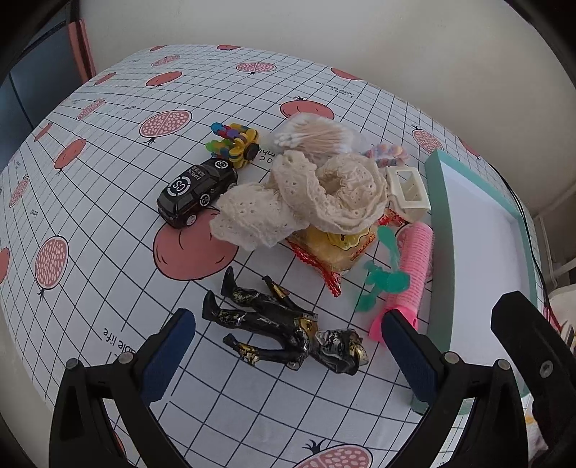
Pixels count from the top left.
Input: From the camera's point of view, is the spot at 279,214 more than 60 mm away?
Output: Yes.
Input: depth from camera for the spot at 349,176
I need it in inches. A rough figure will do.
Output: Approximately 5 in.
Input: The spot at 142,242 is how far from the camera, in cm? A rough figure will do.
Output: Approximately 16 cm.
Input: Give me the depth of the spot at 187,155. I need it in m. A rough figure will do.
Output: Approximately 0.20 m.
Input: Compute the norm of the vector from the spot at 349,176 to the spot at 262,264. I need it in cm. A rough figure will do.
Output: Approximately 9 cm.
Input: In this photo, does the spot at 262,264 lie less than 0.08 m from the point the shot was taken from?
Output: No.
